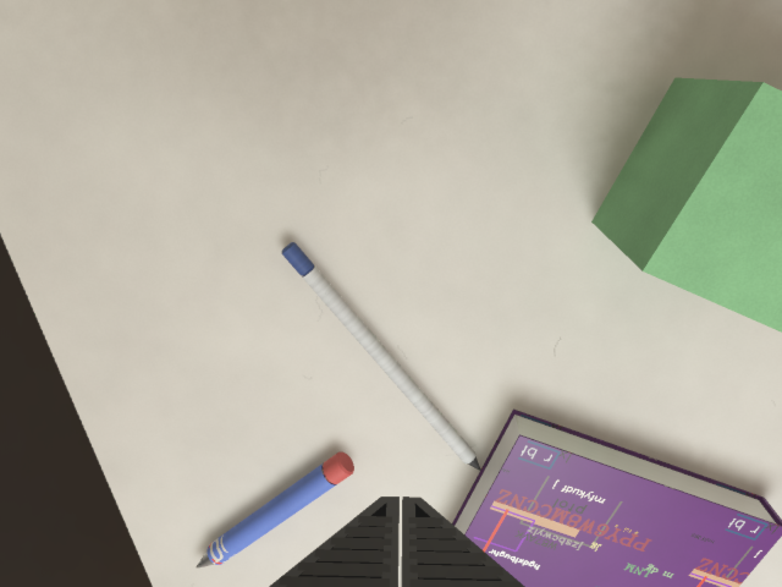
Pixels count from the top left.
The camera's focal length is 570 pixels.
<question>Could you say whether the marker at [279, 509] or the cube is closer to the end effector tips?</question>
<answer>the cube</answer>
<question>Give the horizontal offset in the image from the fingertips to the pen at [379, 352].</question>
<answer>left: 1 cm</answer>
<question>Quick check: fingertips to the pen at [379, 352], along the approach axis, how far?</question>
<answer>12 cm</answer>
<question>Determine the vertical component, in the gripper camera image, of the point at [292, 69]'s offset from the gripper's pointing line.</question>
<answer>up: 10 cm</answer>
